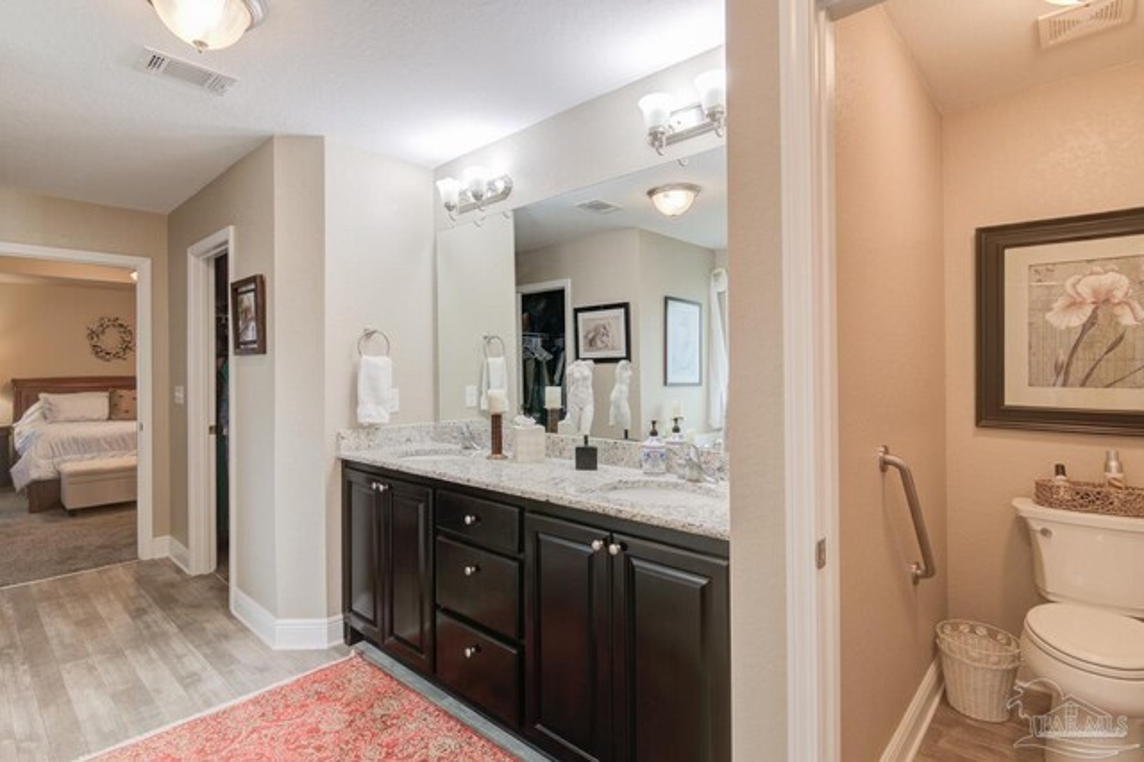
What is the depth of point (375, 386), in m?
2.850
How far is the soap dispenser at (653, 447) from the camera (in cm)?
214.3
